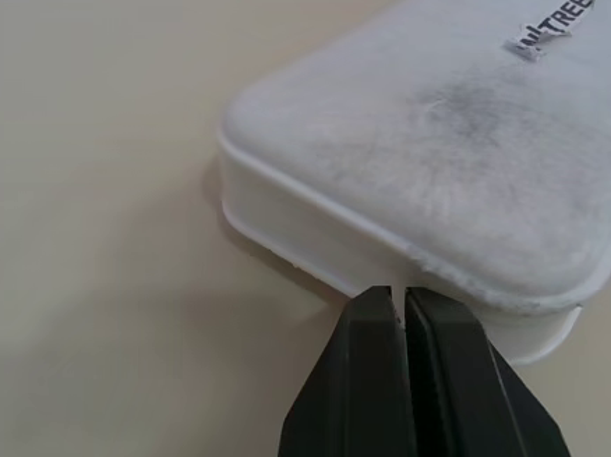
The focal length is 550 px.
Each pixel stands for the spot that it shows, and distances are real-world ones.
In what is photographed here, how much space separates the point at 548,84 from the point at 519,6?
4.2 centimetres

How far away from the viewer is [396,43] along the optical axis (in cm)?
13.5

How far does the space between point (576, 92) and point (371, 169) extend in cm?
5.9

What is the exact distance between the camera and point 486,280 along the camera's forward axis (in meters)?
0.087

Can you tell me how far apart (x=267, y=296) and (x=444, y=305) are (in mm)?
50

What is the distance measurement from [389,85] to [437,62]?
1.7 cm

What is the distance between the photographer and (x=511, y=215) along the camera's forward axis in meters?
0.093

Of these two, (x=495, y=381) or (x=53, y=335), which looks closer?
(x=495, y=381)

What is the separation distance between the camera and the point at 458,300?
0.090 meters

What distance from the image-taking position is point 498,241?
0.088 meters

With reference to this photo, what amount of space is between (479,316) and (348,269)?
0.090ft

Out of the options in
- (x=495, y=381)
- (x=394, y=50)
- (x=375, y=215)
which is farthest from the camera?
(x=394, y=50)

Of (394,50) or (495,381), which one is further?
(394,50)

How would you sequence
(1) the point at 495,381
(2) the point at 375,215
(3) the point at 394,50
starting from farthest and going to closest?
(3) the point at 394,50, (2) the point at 375,215, (1) the point at 495,381

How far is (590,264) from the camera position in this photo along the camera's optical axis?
8.7 cm

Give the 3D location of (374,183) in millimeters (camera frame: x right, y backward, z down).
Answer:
(12, -98, -8)

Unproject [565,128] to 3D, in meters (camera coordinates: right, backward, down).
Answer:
(0.055, -0.112, -0.021)

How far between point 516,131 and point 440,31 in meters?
0.044

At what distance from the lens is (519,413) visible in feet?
0.202

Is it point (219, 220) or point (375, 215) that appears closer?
point (375, 215)

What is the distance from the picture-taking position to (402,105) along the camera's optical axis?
115 mm

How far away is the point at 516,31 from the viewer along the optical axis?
0.468 feet

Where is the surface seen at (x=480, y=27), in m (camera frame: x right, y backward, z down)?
(0.046, -0.143, -0.053)
